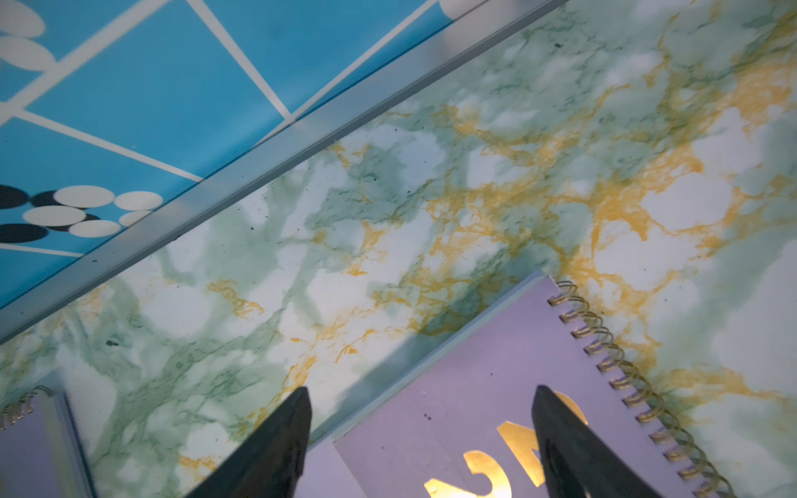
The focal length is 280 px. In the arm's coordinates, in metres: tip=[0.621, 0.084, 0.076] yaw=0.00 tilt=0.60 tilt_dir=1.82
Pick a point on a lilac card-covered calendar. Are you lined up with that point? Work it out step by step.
Lilac card-covered calendar: at (441, 440)
Going straight down, the gripper lands at: (432, 356)
Gap right in the image ≈ 0.005 m
Gap up in the image ≈ -0.039 m
Image right, in the arm's axes = (cos(yaw), sin(yaw)) = (cos(0.00), sin(0.00)) = (1.000, 0.000)
Image up, in the arm's axes = (-sin(yaw), cos(yaw)) = (0.000, 1.000)
Move = gap right * image right + gap up * image up = 0.005 * (1.000, 0.000) + (-0.039) * (0.000, 1.000) = (0.005, -0.039) m
New position = tip + move = (0.621, 0.084) + (0.005, -0.039) = (0.626, 0.045) m
Distance to move = sqrt(0.005^2 + (-0.039)^2) = 0.039 m
Lined up (within 0.02 m)? 0.039 >= 0.02, so no
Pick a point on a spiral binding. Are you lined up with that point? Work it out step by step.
Spiral binding: at (687, 450)
Going straight down, the gripper lands at: (432, 356)
Gap right in the image ≈ 0.119 m
Gap up in the image ≈ -0.034 m
Image right, in the arm's axes = (cos(yaw), sin(yaw)) = (cos(0.00), sin(0.00)) = (1.000, 0.000)
Image up, in the arm's axes = (-sin(yaw), cos(yaw)) = (0.000, 1.000)
Move = gap right * image right + gap up * image up = 0.119 * (1.000, 0.000) + (-0.034) * (0.000, 1.000) = (0.119, -0.034) m
New position = tip + move = (0.621, 0.084) + (0.119, -0.034) = (0.740, 0.050) m
Distance to move = sqrt(0.119^2 + (-0.034)^2) = 0.124 m
Lined up (within 0.02 m)? 0.124 >= 0.02, so no
